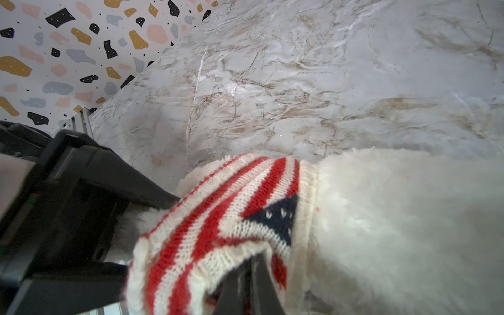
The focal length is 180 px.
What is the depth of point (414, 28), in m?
0.273
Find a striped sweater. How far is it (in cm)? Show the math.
Position in the image: (231, 221)
Edges: (145, 234), (308, 234)
Span in pixels = 308 - 145 = 163 px
True span ≈ 8.5 cm
Depth = focal length * true span / span in pixels = 180 * 8.5 / 163 = 9.4 cm
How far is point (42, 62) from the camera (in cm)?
46.0
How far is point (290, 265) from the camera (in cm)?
8.6
